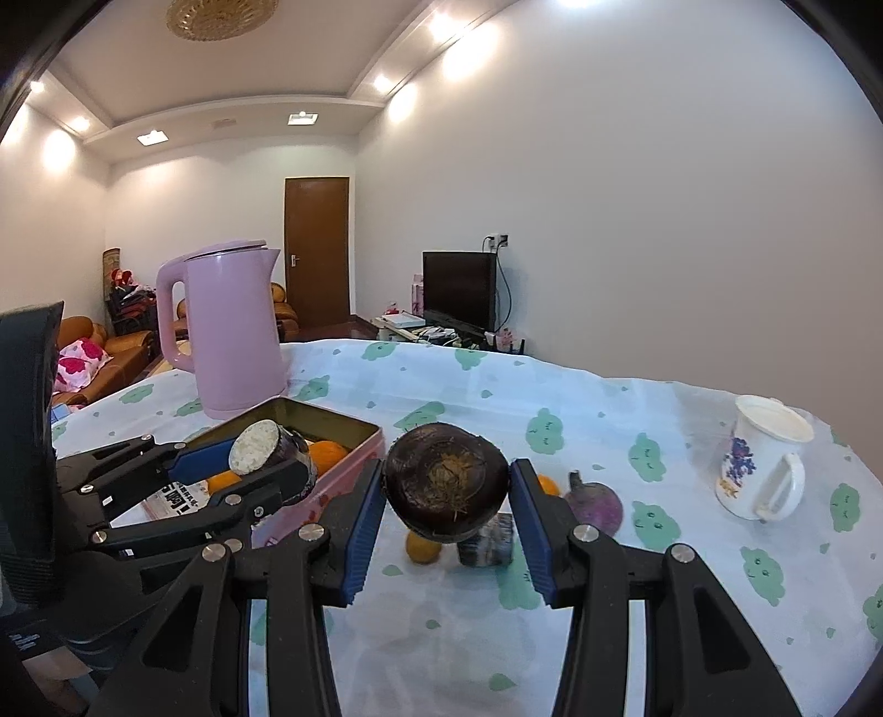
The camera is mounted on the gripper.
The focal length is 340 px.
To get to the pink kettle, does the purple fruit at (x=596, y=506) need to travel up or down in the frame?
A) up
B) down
A
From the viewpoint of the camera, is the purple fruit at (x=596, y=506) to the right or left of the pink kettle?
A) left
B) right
B
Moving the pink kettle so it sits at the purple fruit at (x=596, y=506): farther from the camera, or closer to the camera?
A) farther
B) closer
B
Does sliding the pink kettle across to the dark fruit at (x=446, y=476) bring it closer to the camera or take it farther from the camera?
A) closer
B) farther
A
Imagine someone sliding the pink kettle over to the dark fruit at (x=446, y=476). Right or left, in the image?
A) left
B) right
B
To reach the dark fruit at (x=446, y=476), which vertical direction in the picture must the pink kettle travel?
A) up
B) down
B
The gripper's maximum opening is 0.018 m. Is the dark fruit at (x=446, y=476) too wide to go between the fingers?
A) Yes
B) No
A
